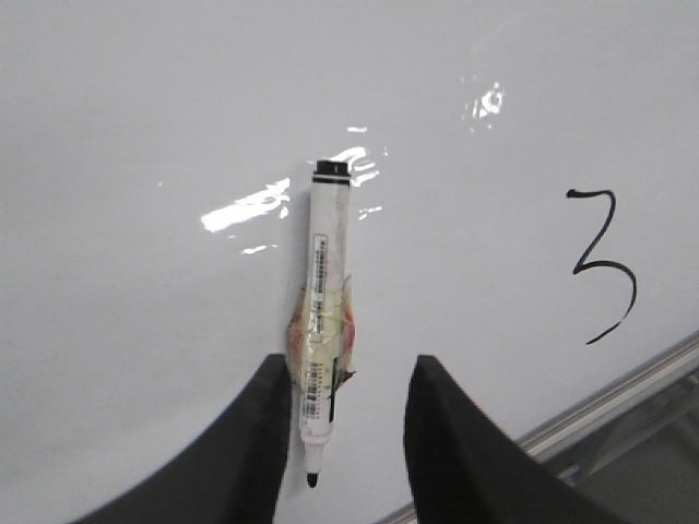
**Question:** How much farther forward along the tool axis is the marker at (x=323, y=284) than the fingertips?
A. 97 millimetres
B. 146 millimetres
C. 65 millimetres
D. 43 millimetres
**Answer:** A.

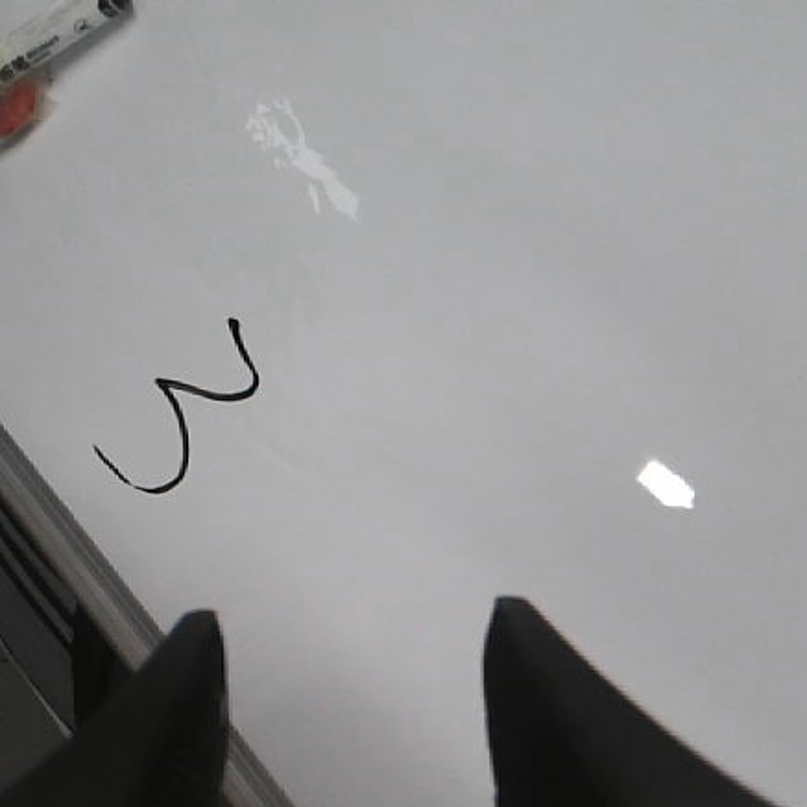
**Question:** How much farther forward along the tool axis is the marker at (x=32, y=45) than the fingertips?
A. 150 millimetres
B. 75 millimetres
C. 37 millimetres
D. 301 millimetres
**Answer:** D.

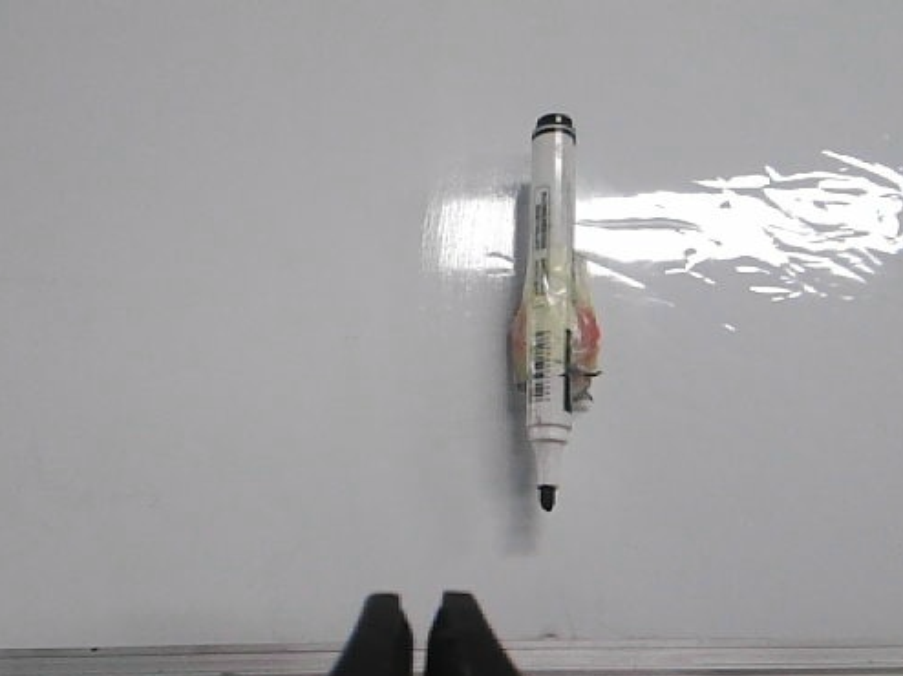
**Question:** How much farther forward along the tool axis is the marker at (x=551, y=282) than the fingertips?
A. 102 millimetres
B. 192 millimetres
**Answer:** B.

